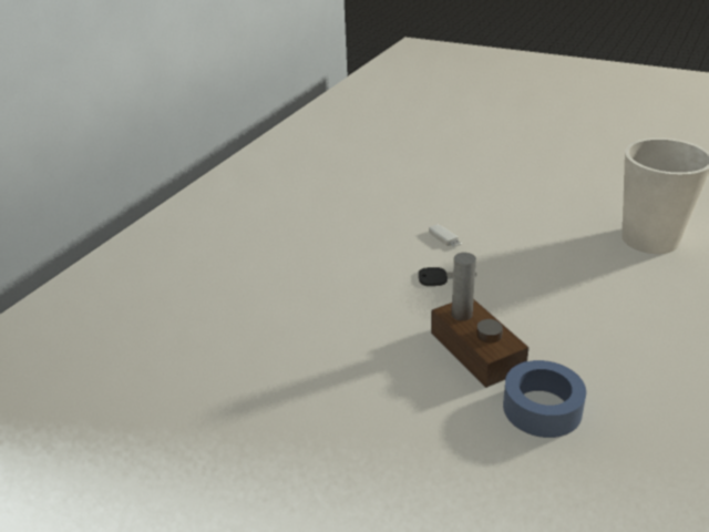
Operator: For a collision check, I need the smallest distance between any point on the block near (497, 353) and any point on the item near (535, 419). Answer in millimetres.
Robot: 8 millimetres
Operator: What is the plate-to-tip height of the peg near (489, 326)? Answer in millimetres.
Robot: 7 millimetres
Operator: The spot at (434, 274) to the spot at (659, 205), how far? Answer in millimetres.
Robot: 182 millimetres
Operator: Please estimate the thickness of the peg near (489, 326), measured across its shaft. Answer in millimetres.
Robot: 17 millimetres
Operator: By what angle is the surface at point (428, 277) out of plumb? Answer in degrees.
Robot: 87 deg
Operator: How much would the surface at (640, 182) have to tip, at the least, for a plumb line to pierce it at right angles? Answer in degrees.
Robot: 83 deg
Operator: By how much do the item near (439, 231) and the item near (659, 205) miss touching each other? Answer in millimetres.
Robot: 135 millimetres
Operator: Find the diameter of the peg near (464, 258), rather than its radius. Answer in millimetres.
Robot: 15 millimetres
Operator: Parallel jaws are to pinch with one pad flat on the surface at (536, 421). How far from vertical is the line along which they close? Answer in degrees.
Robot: 90 deg
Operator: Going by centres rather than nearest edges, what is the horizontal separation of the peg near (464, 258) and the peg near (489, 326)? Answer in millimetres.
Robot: 28 millimetres
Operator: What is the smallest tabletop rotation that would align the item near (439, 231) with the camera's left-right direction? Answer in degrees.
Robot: 58 deg
